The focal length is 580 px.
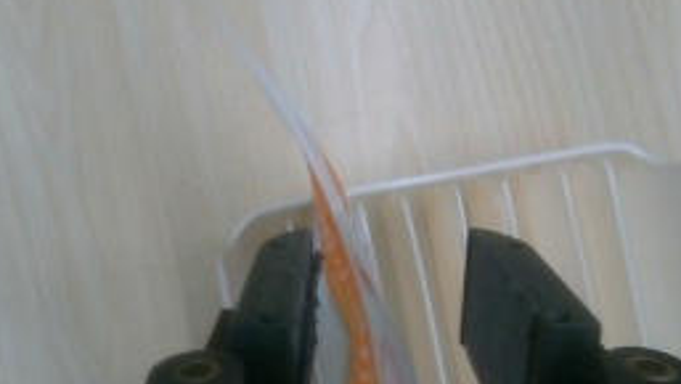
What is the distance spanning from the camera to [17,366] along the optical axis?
29.9 cm

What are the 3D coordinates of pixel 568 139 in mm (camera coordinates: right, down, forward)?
(137, -31, 350)

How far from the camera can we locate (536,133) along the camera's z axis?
34.8 cm

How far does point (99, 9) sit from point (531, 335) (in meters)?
0.324

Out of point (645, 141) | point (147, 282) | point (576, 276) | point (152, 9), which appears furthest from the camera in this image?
point (645, 141)

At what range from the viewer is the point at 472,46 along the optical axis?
35.1cm

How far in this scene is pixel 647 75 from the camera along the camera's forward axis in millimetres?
361

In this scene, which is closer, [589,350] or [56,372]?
[589,350]

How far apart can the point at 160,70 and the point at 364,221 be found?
0.467ft

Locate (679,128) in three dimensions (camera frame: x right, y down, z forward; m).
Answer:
(0.209, -0.039, 0.359)

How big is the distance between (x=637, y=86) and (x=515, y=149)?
89 mm

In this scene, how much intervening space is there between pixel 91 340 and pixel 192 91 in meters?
0.148

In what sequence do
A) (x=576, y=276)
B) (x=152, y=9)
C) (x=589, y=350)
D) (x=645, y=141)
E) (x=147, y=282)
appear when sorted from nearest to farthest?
(x=589, y=350)
(x=576, y=276)
(x=147, y=282)
(x=152, y=9)
(x=645, y=141)

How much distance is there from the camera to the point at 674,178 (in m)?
0.280

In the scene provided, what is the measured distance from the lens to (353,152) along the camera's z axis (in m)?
0.335

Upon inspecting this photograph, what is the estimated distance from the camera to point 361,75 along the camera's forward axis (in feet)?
1.120

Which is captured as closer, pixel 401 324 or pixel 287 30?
pixel 401 324

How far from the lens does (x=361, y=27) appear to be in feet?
1.133

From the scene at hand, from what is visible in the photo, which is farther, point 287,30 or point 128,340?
point 287,30

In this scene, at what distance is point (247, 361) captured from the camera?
0.073 m

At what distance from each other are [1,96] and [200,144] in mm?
110

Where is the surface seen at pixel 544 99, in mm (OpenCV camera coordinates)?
(123, -55, 352)

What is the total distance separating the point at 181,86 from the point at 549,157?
0.661ft
